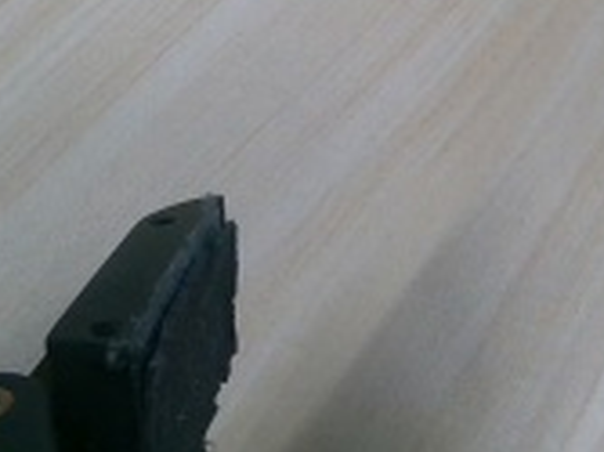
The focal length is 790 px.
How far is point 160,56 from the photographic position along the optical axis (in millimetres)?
162

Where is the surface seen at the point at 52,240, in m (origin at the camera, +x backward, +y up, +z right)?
(-0.145, -0.002, -0.044)

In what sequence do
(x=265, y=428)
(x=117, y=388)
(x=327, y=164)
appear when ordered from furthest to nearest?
(x=327, y=164) > (x=265, y=428) > (x=117, y=388)

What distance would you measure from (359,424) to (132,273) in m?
0.070

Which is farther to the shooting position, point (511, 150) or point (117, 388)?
point (511, 150)

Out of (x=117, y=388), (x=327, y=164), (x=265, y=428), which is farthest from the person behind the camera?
(x=327, y=164)

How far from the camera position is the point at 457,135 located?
0.533ft

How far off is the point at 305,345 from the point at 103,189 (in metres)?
0.047

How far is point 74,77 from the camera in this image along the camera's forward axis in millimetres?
158

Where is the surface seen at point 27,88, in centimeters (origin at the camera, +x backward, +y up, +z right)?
(-15.6, 2.7, -5.2)

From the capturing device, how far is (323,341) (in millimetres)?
143

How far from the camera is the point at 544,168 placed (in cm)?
16.2

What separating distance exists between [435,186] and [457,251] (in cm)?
1.4

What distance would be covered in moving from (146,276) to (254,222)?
0.071 meters

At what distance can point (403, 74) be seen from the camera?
167mm

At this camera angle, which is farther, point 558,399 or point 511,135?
point 511,135

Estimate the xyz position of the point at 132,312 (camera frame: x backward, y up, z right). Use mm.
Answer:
(-73, -8, -15)

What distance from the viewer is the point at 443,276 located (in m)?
0.150

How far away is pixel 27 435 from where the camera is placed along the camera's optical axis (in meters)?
0.064

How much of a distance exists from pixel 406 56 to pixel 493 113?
23 mm

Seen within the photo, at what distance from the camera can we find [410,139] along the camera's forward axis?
6.34 inches

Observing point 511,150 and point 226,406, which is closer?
point 226,406
